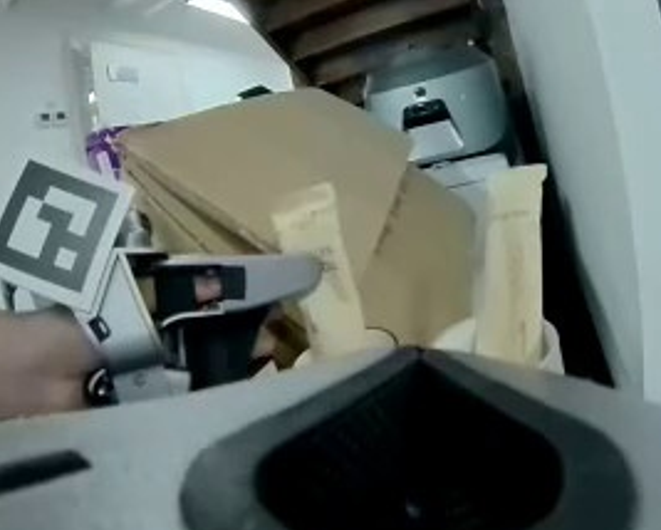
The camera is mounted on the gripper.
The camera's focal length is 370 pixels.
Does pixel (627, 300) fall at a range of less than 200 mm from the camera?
No.
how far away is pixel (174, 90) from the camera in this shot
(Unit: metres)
2.831 m.
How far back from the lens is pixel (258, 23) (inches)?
73.3 in.
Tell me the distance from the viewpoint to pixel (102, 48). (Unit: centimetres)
229.5 cm.
